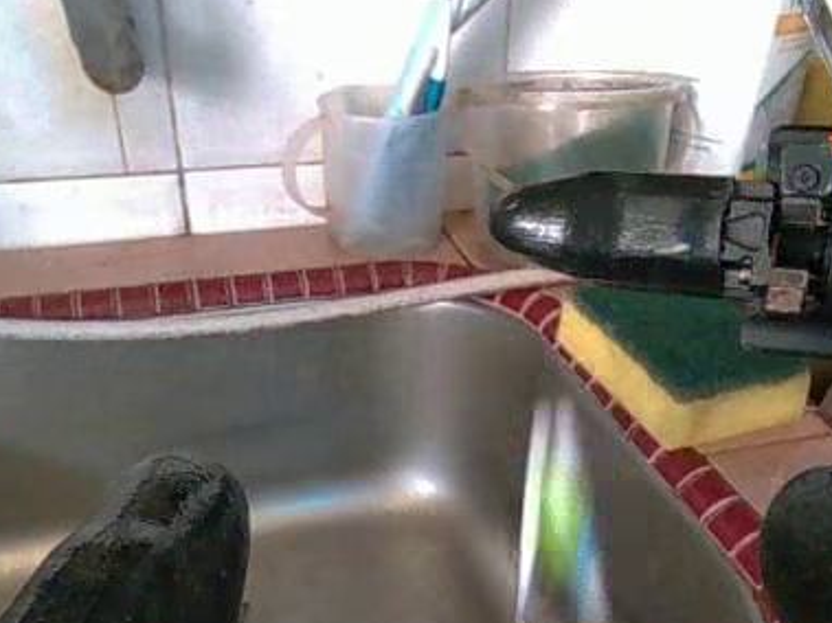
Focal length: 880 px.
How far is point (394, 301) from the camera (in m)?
0.471
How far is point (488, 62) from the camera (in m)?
0.526
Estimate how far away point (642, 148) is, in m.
0.464
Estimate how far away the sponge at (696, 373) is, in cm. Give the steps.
Real size ≈ 10.5 cm
Endpoints: (572, 357), (809, 388)
Size in the image = √((809 − 572)² + (388 − 357)²) = 239 px
Distance from the camera = focal length × real size / size in the image = 880 × 10.5 / 239 = 38.7 cm
